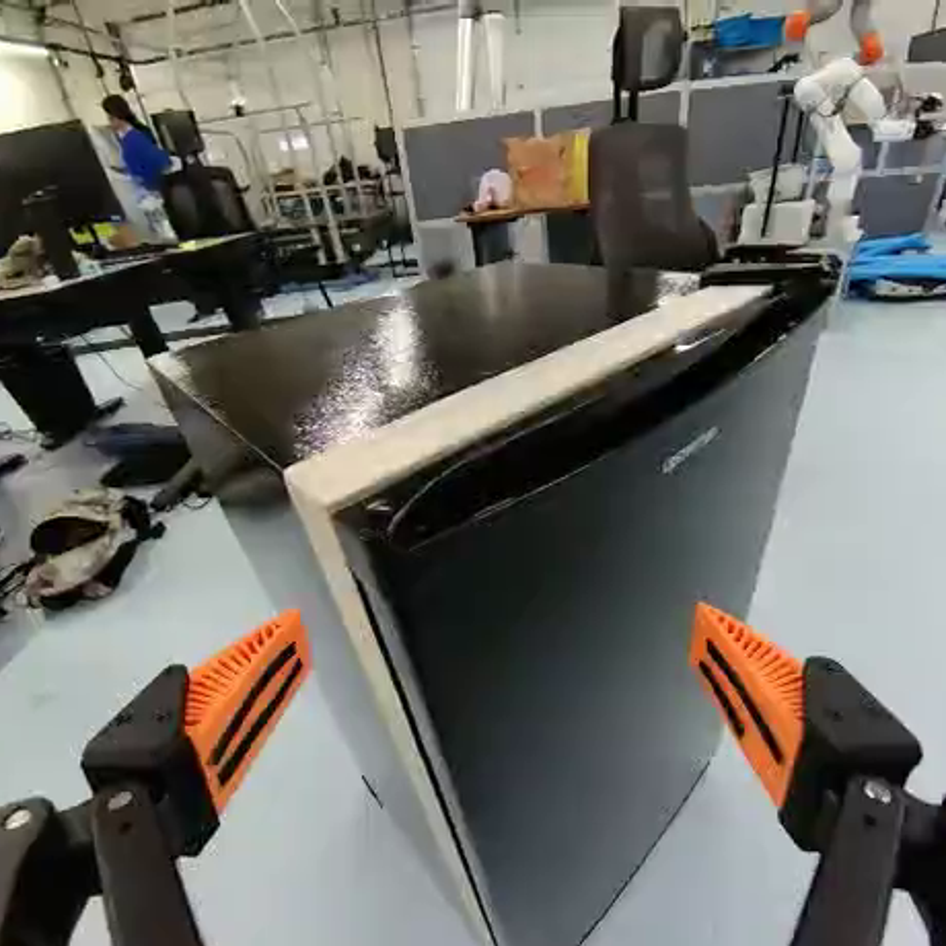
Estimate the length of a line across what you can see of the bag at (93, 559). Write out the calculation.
True span ≈ 28.7 cm
Edge pixels: (48, 514), (118, 584)
Span in pixels = sqrt((118 - 48)^2 + (584 - 514)^2) = 99 px
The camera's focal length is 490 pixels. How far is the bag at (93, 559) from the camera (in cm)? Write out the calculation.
Depth = focal length * true span / span in pixels = 490 * 28.7 / 99 = 142.1 cm
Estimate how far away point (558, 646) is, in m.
0.327
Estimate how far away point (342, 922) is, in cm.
72.9
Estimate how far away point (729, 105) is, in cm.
285.6
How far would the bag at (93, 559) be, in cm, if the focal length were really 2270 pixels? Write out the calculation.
Depth = focal length * true span / span in pixels = 2270 * 28.7 / 99 = 658.1 cm
